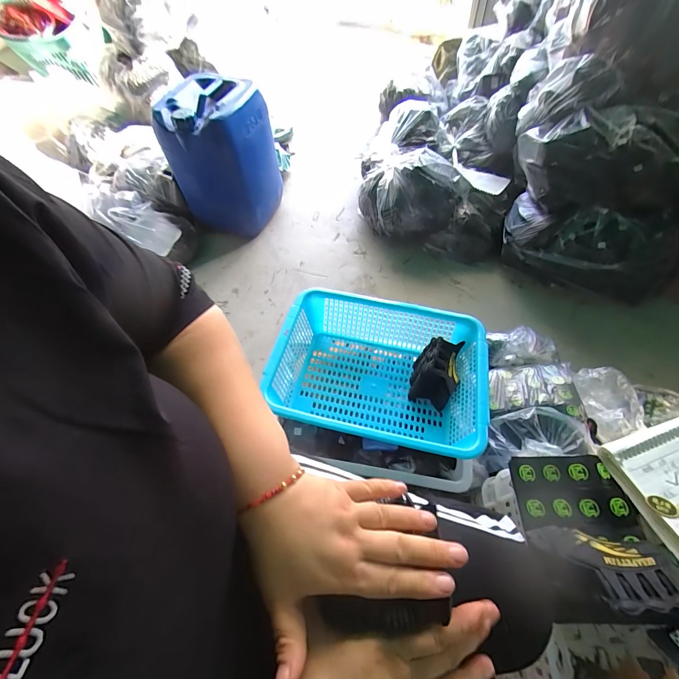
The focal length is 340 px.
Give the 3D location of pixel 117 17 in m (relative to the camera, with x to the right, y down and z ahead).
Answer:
(-0.843, -1.222, 1.311)

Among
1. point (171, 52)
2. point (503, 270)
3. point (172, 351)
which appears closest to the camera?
point (172, 351)

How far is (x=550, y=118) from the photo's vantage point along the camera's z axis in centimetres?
85.6

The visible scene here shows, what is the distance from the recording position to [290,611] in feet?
0.778

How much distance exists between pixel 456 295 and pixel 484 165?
17.44 inches

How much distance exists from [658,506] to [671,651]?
0.160 meters

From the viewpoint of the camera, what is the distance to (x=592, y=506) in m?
0.473

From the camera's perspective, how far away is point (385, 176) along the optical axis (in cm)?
108.0

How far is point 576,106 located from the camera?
819mm

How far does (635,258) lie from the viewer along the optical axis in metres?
0.862

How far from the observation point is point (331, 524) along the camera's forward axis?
0.252 meters

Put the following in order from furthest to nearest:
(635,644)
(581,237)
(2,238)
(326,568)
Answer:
(581,237), (635,644), (326,568), (2,238)

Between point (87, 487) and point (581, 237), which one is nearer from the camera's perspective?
point (87, 487)

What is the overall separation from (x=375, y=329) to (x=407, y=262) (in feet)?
1.539

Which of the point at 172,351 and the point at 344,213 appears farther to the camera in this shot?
the point at 344,213

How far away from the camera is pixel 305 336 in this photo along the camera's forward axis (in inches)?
29.16

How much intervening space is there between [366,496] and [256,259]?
3.481ft

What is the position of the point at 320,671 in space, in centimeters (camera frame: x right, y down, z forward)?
(-1.2, 21.6, 22.5)

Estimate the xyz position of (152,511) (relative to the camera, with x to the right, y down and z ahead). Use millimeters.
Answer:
(-93, 86, 173)

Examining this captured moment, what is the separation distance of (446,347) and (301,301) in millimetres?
308

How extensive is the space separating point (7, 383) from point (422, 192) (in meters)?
1.075

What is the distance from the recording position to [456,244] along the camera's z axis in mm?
1094
